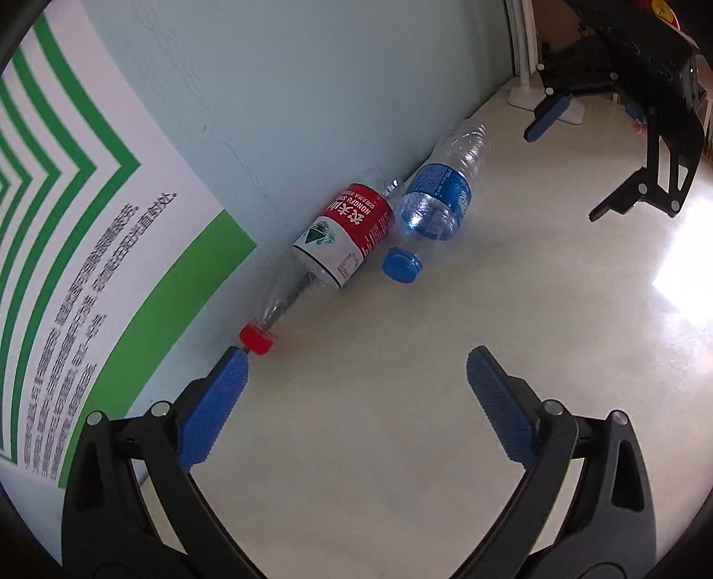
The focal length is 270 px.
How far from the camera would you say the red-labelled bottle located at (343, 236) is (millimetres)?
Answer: ~254 millimetres
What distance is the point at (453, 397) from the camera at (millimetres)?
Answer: ~189 millimetres
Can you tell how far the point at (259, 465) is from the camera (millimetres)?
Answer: ~201 millimetres
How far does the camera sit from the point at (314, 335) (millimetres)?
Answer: ~255 millimetres
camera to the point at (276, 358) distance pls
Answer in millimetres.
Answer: ~255 millimetres
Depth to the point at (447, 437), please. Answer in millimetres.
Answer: ~174 millimetres
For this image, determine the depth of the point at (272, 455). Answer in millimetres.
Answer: ~203 millimetres
